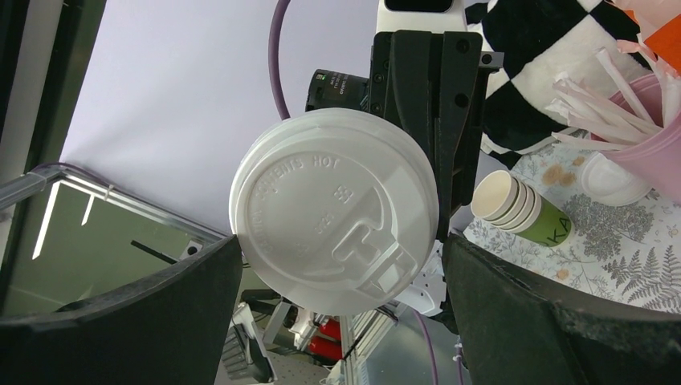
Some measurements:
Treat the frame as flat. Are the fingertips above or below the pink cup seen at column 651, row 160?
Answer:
The fingertips appear below the pink cup seen at column 651, row 160 in the frame.
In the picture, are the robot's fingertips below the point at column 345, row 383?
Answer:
No.
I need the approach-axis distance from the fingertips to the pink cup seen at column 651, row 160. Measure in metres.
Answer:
I'd say 0.206m.
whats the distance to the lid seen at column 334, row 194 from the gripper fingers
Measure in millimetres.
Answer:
approx 25mm
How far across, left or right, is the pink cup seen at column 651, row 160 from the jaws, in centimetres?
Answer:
Should be 35.7cm right.
